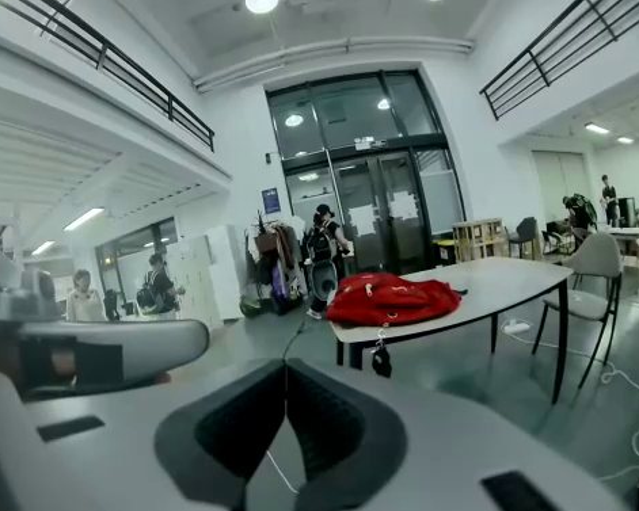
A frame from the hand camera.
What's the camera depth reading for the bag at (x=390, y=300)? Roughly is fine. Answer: roughly 0.7 metres
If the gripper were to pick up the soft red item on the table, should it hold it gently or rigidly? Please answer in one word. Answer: Gently
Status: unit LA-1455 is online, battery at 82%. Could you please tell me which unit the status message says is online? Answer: The unit reported as online is LA-1455.
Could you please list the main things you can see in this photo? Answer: I can see a table with a red item on it, chairs, several people, a rack of clothes, large glass doors and railings.
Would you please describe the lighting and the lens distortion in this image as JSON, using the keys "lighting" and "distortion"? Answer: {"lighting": "bright indoor ceiling lights", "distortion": "strong wide-angle curvature"}
